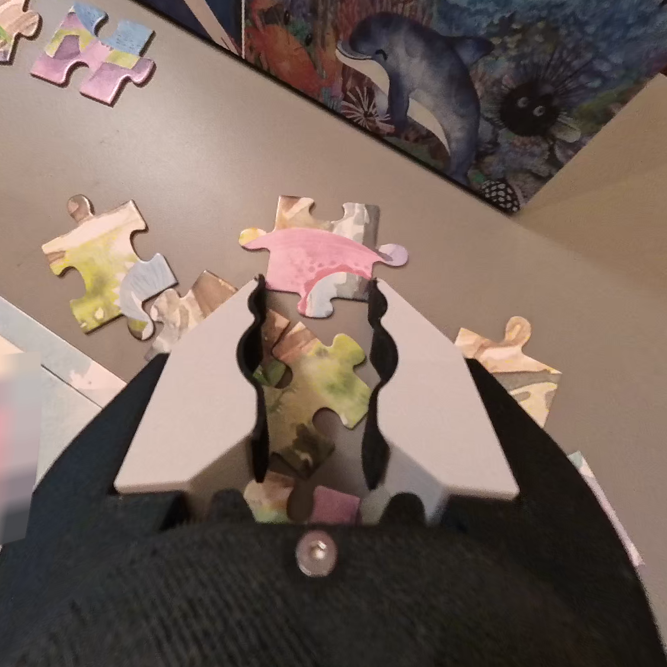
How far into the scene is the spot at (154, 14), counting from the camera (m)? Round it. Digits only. 0.17
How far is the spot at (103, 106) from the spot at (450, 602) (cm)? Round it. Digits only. 22
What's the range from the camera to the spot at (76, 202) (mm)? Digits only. 153
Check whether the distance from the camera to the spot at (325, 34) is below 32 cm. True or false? true
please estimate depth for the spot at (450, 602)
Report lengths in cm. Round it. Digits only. 5
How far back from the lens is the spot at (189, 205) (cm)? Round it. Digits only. 16
